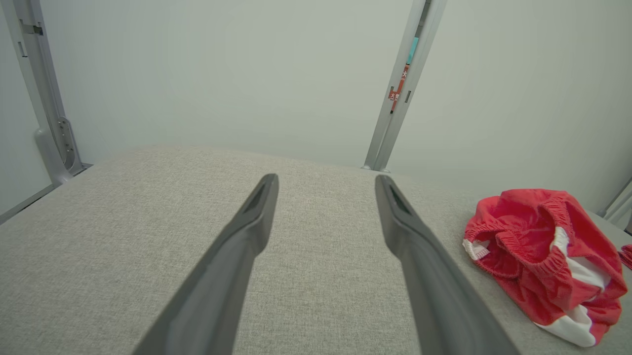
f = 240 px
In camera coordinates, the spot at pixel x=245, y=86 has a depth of 68.8 centimeters.
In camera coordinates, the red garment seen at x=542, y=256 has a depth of 22.2 centimeters.
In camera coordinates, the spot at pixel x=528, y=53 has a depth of 65.2 centimeters.
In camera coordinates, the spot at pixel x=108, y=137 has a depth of 75.5 centimeters.
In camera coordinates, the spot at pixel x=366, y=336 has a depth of 19.9 centimeters.
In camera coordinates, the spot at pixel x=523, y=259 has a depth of 22.9 centimeters.
